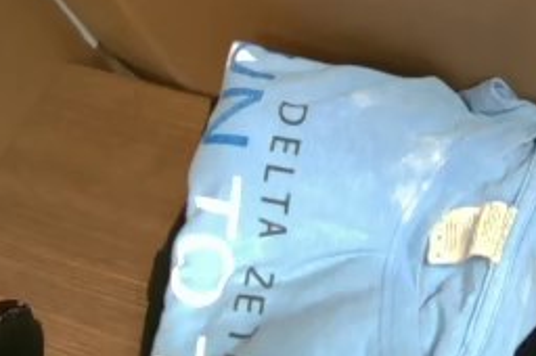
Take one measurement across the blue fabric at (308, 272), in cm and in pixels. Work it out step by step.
True span ≈ 18.0 cm
Endpoints: (179, 242), (533, 327)
Span in pixels = √((533 - 179)² + (327 - 242)²) = 364 px
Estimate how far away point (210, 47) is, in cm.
47.5
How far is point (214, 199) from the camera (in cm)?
34.8
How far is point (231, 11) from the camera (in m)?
0.418
